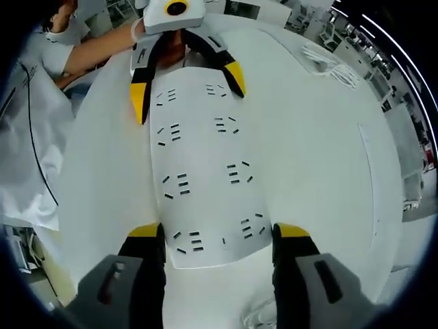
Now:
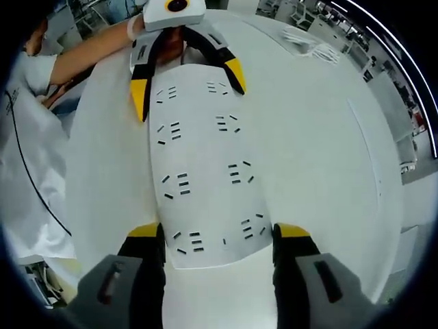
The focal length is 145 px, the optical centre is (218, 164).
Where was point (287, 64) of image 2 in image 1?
[298, 81]
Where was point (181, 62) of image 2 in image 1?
[183, 65]
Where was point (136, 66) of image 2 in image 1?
[136, 69]
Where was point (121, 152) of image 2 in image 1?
[108, 148]
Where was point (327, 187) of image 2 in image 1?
[312, 223]
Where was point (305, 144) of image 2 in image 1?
[296, 173]
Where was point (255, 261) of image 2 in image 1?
[210, 282]
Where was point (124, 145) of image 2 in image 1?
[112, 142]
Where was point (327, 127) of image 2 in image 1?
[329, 155]
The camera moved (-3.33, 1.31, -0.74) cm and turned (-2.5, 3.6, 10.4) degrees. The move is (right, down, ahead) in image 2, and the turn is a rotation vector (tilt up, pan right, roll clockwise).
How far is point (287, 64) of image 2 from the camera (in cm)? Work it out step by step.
Same point in image 1: (298, 81)
Lens distortion: too large to triangulate
Estimated depth ≈ 21.6 cm
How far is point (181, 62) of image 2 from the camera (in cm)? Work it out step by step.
Same point in image 1: (183, 65)
Lens distortion: too large to triangulate
Estimated depth ≈ 17.9 cm
